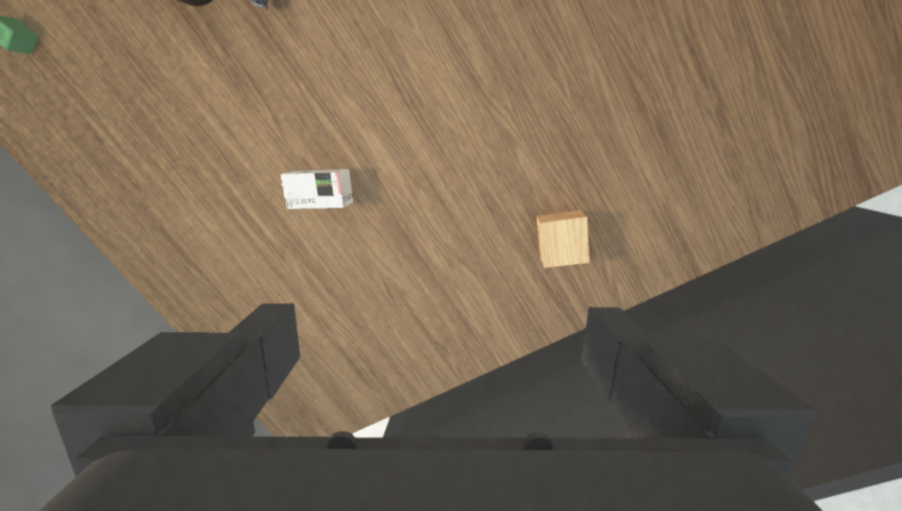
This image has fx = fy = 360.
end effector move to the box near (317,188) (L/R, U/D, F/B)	left 148 mm, up 13 mm, forward 316 mm
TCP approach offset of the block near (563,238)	282 mm
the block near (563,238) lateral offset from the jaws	right 134 mm
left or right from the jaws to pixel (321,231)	left
